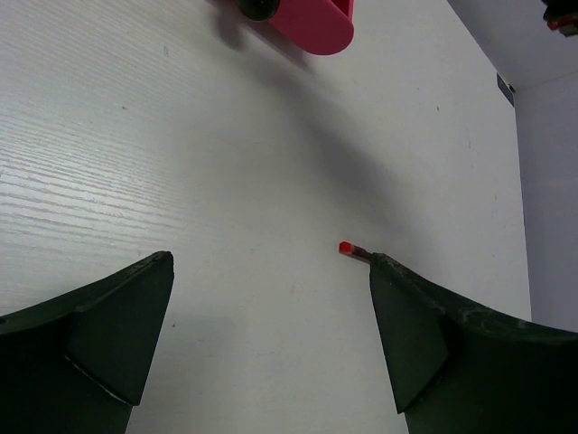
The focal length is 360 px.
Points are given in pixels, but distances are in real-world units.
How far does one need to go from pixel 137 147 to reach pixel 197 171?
4.0cm

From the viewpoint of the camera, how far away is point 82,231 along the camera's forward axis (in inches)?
7.36

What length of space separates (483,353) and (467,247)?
1.674 ft

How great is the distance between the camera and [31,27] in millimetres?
182

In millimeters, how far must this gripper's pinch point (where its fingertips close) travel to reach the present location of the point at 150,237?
96

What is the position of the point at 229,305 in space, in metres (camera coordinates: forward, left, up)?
(0.241, 0.036, -0.057)

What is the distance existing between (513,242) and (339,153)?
1.690 ft

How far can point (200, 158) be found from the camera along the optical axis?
0.240m

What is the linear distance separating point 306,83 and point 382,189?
13.9 centimetres

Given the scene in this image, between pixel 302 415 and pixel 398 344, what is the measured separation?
0.196 metres

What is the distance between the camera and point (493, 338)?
6.2 cm

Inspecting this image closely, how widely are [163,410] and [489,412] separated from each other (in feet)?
0.623

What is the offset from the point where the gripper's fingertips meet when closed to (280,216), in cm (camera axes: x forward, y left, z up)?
(13.2, -0.4, 2.0)

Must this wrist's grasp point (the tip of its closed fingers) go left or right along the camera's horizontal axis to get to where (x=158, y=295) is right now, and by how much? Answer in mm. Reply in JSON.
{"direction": "left", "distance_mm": 41}

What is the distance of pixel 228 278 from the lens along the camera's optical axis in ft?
0.799

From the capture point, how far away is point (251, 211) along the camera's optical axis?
0.863 feet

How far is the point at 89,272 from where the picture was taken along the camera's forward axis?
0.614ft

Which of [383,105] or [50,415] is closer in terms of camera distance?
[50,415]

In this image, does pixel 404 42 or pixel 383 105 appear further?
pixel 404 42

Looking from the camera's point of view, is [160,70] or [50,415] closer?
[50,415]

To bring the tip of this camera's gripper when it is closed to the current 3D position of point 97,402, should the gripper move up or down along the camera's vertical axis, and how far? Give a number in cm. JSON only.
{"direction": "down", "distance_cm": 3.0}

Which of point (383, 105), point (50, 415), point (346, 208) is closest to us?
point (50, 415)

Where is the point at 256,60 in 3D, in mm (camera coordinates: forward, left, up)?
(284, 20, 129)

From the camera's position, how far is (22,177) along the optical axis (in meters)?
0.172

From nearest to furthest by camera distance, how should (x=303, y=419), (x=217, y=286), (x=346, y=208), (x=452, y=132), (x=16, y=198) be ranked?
(x=16, y=198)
(x=217, y=286)
(x=303, y=419)
(x=346, y=208)
(x=452, y=132)

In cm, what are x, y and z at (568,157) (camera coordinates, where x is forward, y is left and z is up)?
(72.9, -59.5, 13.0)

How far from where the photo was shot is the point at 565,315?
2.203 ft
